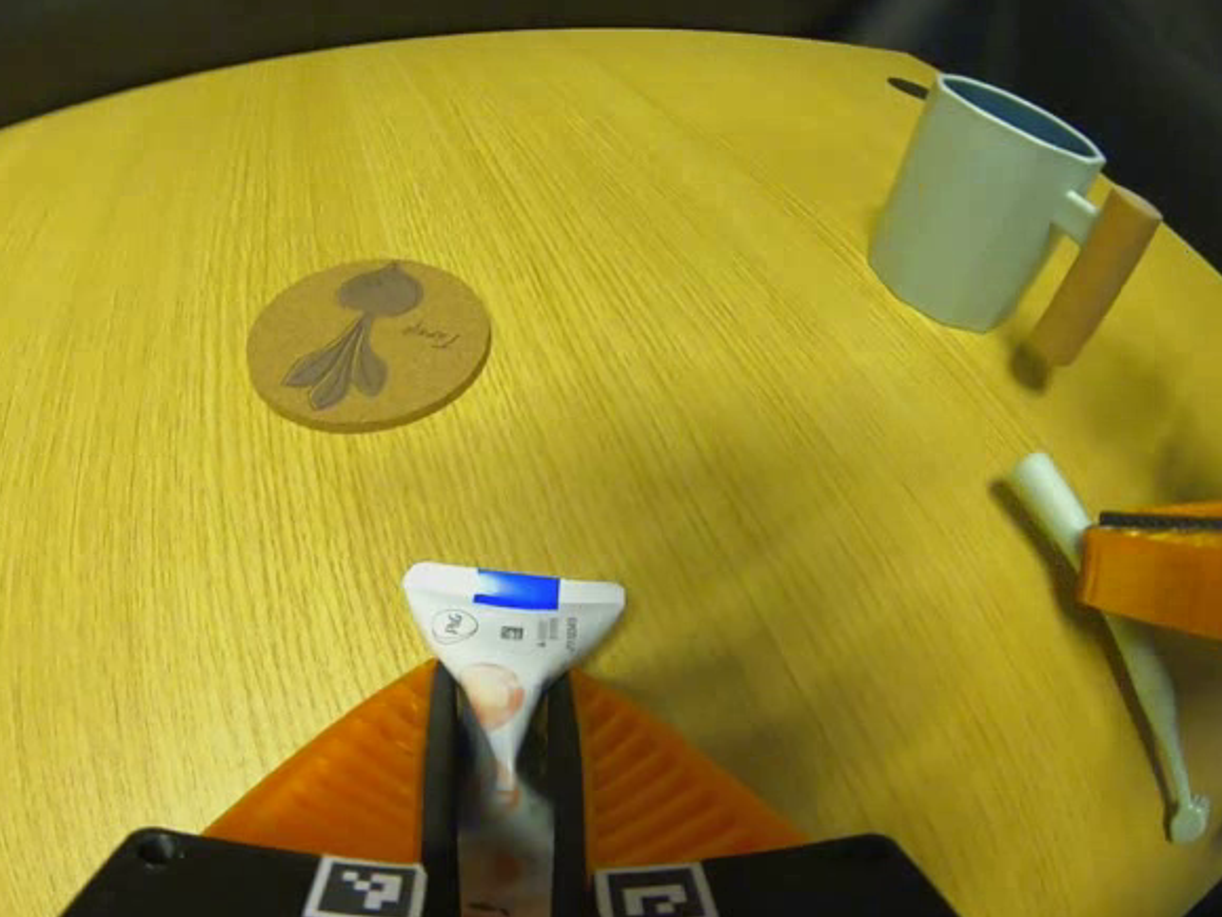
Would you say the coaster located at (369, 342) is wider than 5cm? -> Yep
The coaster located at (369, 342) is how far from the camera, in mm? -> 219
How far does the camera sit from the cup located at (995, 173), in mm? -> 176
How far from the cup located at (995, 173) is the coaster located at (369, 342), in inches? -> 9.1
